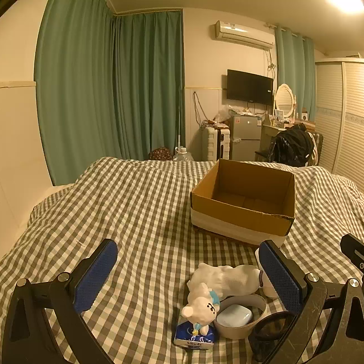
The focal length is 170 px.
greater camera distance (the spot at pixel (146, 133), the cardboard box seen at (243, 200)) = spot at pixel (146, 133)
the spot at pixel (312, 100) camera depth (m) = 2.06
depth of the spot at pixel (263, 134) (m) = 2.10
